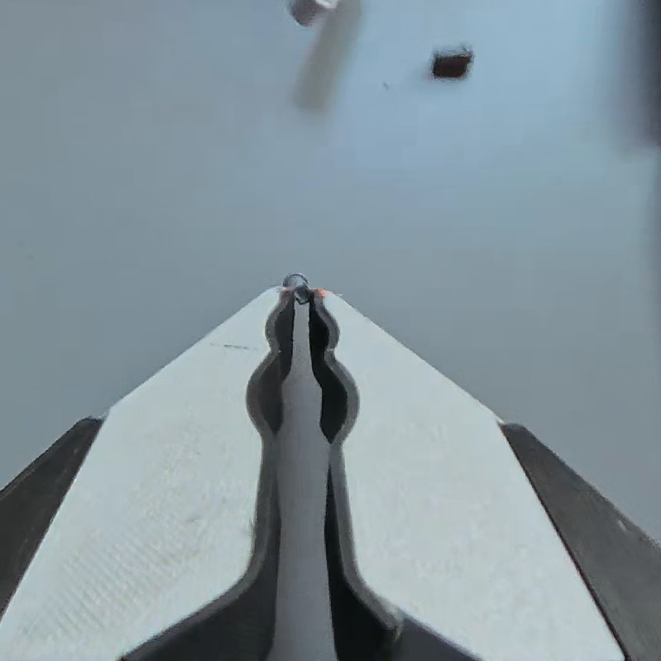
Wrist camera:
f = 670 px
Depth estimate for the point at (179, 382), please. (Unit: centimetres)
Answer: around 10.2 centimetres
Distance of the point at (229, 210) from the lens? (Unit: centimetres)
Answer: around 17.1 centimetres
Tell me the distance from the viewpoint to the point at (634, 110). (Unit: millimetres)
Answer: around 175 millimetres
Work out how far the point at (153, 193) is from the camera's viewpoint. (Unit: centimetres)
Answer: around 17.1 centimetres
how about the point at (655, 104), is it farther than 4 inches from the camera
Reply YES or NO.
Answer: YES
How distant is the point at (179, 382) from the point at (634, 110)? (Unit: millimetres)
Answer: around 139 millimetres
